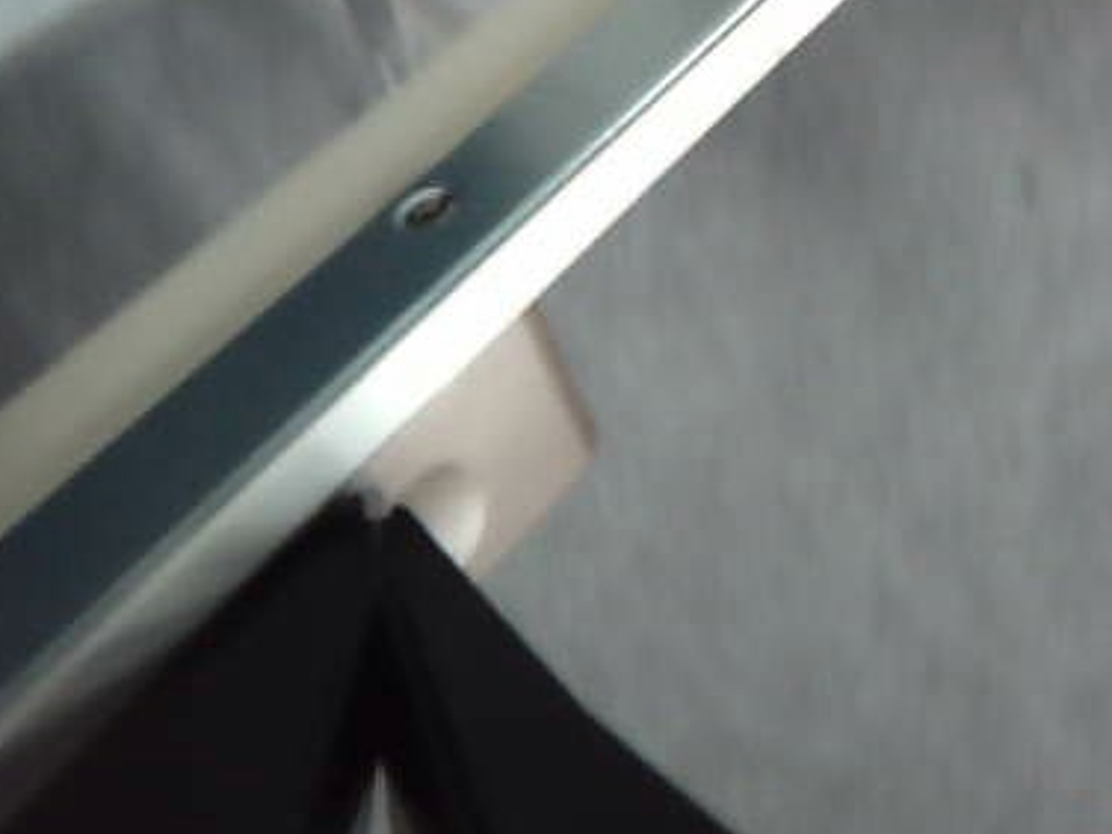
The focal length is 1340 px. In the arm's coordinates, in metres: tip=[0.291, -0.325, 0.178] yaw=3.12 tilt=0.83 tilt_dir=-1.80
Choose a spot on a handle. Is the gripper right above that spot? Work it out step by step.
Handle: pixel (513, 442)
Going straight down, the gripper lands at: (207, 717)
Error right in the image ≈ 0.017 m
Error up in the image ≈ 0.014 m
Image right, in the arm's axes = (cos(yaw), sin(yaw)) = (cos(3.12), sin(3.12)) = (-1.000, 0.022)
Image up, in the arm's axes = (-sin(yaw), cos(yaw)) = (-0.022, -1.000)
Move = error right × image right + error up × image up = 0.017 × (-1.000, 0.022) + 0.014 × (-0.022, -1.000) = (-0.017, -0.014) m
Target = tip + move = (0.291, -0.325) + (-0.017, -0.014) = (0.274, -0.339) m
Distance to move = √((-0.017)² + (-0.014)²) = 0.022 m
Lined up (within 0.02 m)? 0.022 ≥ 0.02, so no
